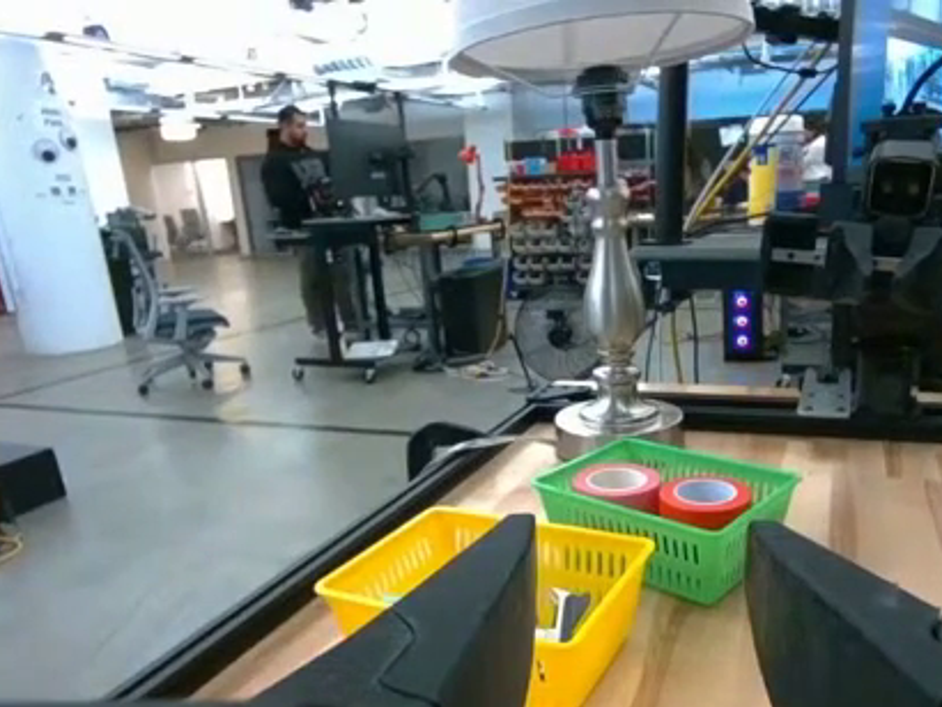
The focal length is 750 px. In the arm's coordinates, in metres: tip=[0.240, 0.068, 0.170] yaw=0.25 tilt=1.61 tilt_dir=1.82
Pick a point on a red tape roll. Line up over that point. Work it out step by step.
Red tape roll: pixel (701, 501)
Going straight down, the gripper lands: below the picture
Offset right in the picture ≈ 0.064 m
Offset up in the picture ≈ 0.360 m
Picture right, in the arm's axes = (cos(yaw), sin(yaw)) = (cos(0.25), sin(0.25)) = (0.969, 0.247)
Picture up, in the arm's axes = (-sin(yaw), cos(yaw)) = (-0.247, 0.969)
Move = offset right × picture right + offset up × picture up = 0.064 × (0.969, 0.247) + 0.360 × (-0.247, 0.969) = (-0.027, 0.365) m
Goal = tip + move = (0.240, 0.068) + (-0.027, 0.365) = (0.213, 0.433) m
Length of the move = √((-0.027)² + 0.365²) = 0.366 m
Lined up to begin with (within 0.02 m)? 0.366 ≥ 0.02, so no
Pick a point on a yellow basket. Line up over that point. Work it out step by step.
Yellow basket: pixel (591, 561)
Going straight down, the gripper lands: below the picture
Offset right in the picture ≈ -0.011 m
Offset up in the picture ≈ 0.300 m
Picture right, in the arm's axes = (cos(yaw), sin(yaw)) = (cos(0.25), sin(0.25)) = (0.969, 0.247)
Picture up, in the arm's axes = (-sin(yaw), cos(yaw)) = (-0.247, 0.969)
Move = offset right × picture right + offset up × picture up = -0.011 × (0.969, 0.247) + 0.300 × (-0.247, 0.969) = (-0.085, 0.288) m
Goal = tip + move = (0.240, 0.068) + (-0.085, 0.288) = (0.155, 0.356) m
Length of the move = √((-0.085)² + 0.288²) = 0.300 m
Lined up to begin with (within 0.02 m)? 0.300 ≥ 0.02, so no
